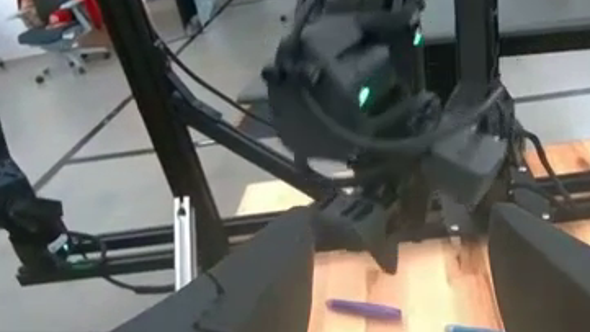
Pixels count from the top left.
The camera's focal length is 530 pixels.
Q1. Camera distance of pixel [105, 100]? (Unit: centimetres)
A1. 407.8cm

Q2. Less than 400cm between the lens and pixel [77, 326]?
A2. yes

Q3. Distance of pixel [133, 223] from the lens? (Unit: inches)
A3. 96.2in

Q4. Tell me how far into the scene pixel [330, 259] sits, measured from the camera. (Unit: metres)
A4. 0.666m

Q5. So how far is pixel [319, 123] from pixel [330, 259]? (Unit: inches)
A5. 15.2in

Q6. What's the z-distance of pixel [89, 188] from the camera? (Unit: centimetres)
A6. 286.3cm

